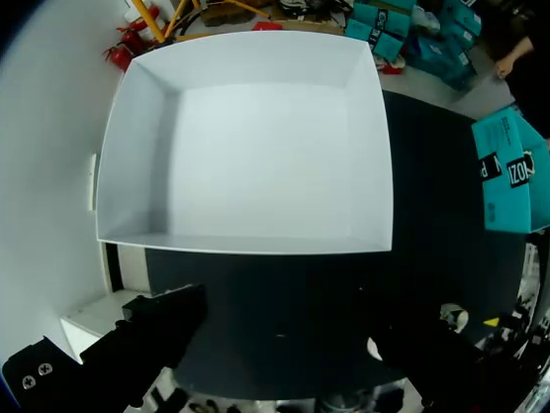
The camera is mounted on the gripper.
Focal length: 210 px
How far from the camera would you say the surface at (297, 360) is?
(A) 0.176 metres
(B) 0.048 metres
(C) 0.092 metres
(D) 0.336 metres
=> (D) 0.336 metres
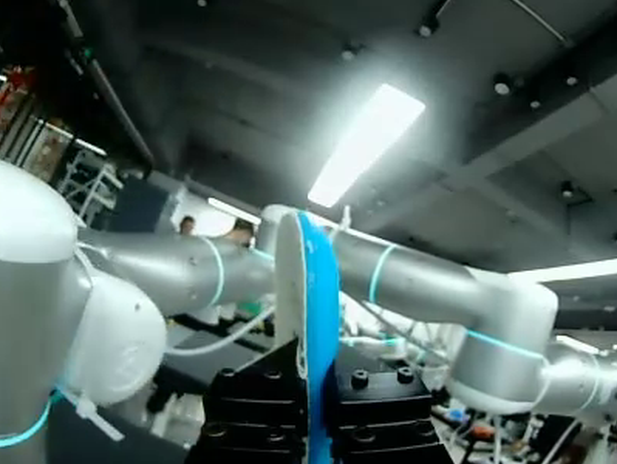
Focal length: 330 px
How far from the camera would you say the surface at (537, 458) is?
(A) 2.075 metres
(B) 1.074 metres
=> (A) 2.075 metres
